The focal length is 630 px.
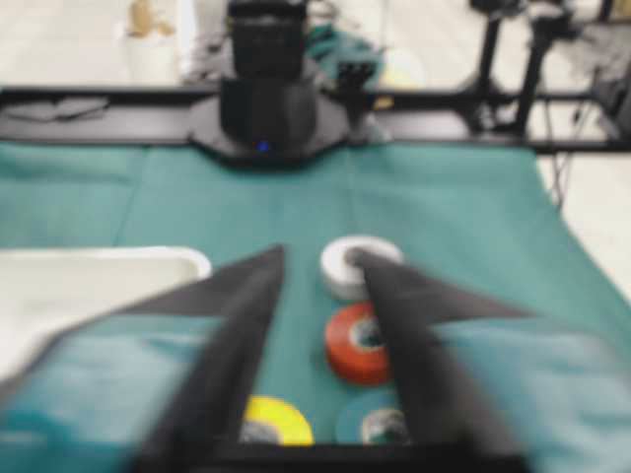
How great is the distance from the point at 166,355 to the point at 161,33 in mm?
1912

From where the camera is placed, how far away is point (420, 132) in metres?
0.807

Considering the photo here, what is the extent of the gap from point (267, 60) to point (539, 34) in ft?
1.063

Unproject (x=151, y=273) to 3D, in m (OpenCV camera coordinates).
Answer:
(-0.131, 0.036, 0.537)

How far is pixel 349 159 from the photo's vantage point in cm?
76.5

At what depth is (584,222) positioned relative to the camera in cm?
211.6

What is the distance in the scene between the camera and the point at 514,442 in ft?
0.248

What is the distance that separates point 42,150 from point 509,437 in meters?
0.767

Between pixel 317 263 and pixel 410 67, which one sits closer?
pixel 317 263

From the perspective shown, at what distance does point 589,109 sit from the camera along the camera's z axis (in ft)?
2.986

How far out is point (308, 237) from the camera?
2.046ft

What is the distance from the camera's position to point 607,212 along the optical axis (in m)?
2.169

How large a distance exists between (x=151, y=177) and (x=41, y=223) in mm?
133

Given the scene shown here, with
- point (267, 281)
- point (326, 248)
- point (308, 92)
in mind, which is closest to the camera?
point (267, 281)

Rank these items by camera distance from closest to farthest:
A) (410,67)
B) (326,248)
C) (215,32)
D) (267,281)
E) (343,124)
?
(267,281)
(326,248)
(343,124)
(410,67)
(215,32)

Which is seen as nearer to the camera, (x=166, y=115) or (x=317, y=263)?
(x=317, y=263)

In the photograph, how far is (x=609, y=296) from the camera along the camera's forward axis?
1.848 feet

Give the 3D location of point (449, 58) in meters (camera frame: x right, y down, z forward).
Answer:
(0.673, -0.811, 2.931)

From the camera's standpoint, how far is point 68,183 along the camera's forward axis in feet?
2.276

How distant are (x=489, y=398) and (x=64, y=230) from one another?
0.596 m

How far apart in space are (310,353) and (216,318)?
0.398m

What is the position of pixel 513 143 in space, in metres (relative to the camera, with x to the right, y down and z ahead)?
(0.263, -0.112, 0.793)

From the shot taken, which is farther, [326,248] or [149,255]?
[326,248]
